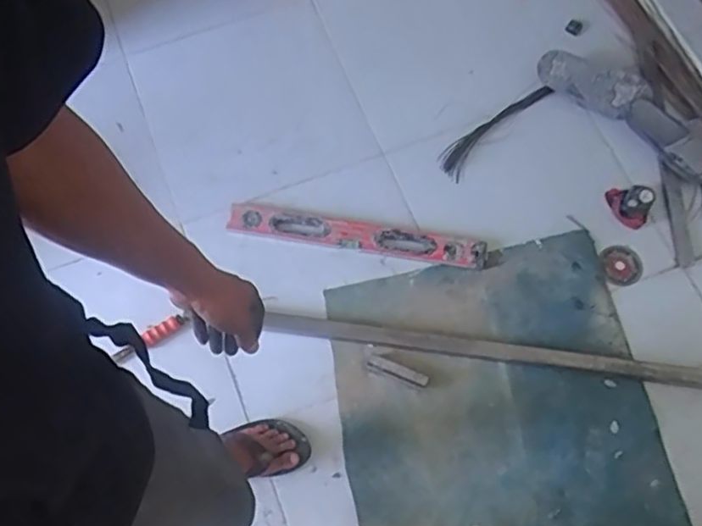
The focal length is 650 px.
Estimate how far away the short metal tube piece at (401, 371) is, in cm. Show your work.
Opposite edges: (367, 359), (429, 382)
Physical size ≈ 13.8 cm
Size in pixels = √((429 − 367)² + (382 − 359)²) = 66 px
Distance from the camera = focal length × physical size ÷ size in pixels = 650 × 13.8 ÷ 66 = 135.9 cm
